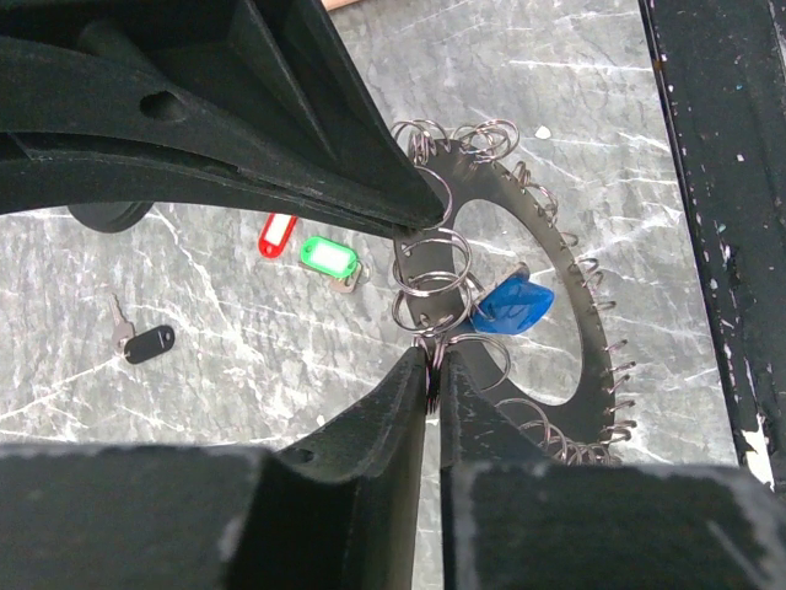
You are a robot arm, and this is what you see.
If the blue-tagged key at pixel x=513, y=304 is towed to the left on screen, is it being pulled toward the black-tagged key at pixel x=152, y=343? yes
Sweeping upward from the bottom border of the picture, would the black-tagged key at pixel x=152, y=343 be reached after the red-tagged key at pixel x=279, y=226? no
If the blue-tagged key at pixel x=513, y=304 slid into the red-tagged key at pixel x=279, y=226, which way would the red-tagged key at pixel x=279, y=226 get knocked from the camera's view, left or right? left
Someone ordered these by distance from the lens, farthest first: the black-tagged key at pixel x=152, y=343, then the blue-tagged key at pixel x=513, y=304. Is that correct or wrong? correct
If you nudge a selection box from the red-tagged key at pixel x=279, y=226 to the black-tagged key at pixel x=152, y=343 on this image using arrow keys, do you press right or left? left
